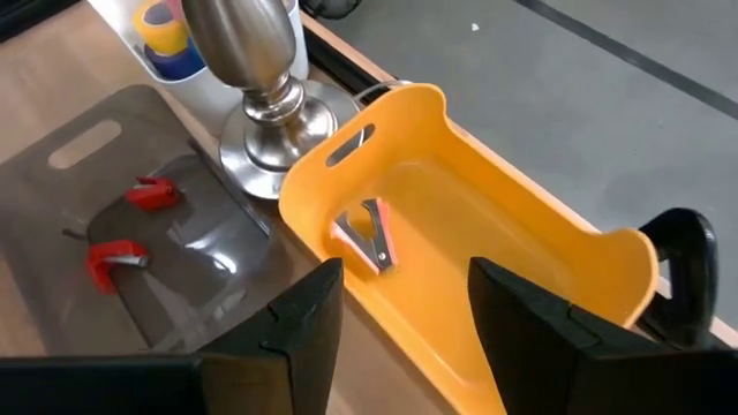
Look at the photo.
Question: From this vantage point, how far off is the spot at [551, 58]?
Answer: 58.0 inches

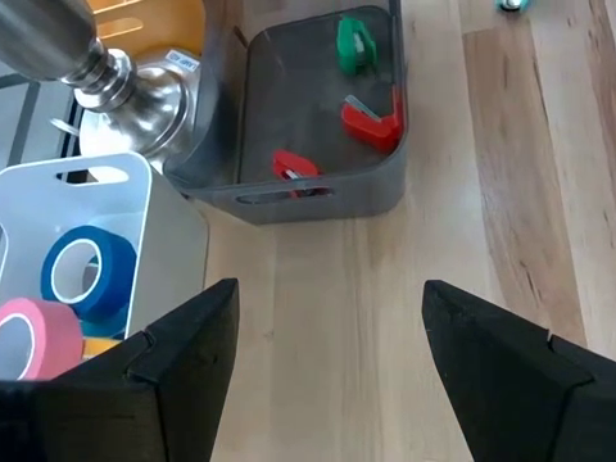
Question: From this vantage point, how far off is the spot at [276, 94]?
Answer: 13.1 inches

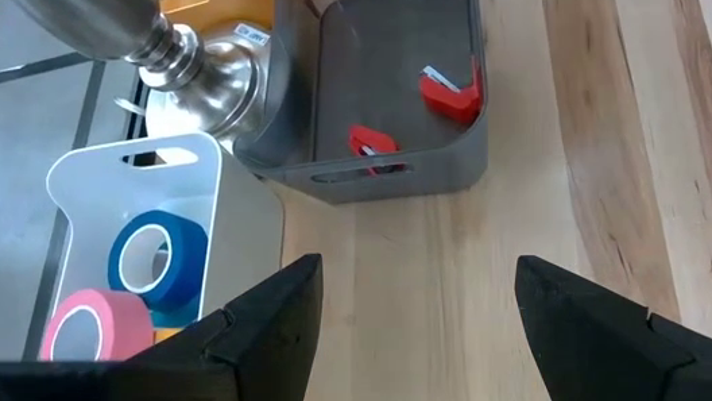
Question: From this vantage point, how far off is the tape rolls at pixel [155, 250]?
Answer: 11.2 inches

